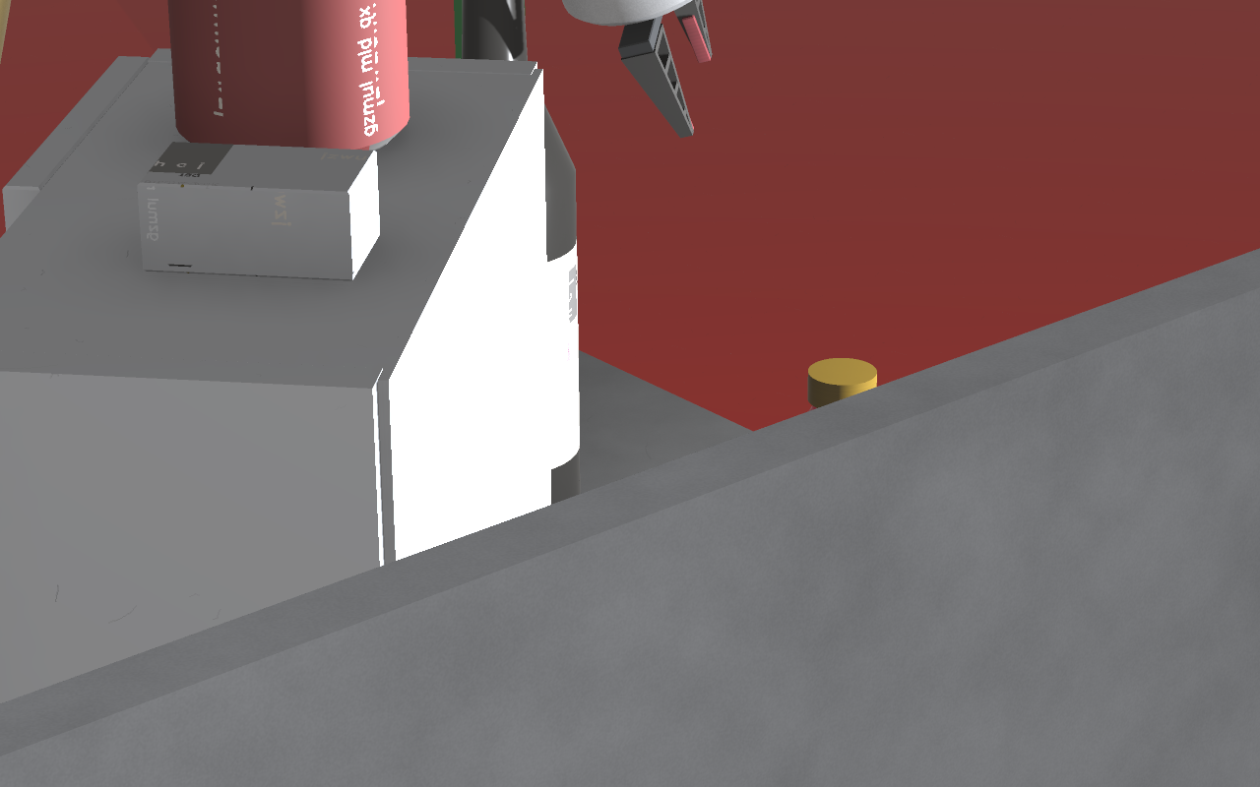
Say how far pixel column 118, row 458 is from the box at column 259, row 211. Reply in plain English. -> It's about 0.3 ft.
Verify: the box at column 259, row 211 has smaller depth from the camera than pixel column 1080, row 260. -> yep
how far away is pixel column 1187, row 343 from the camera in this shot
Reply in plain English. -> Depth: 3.0 ft.
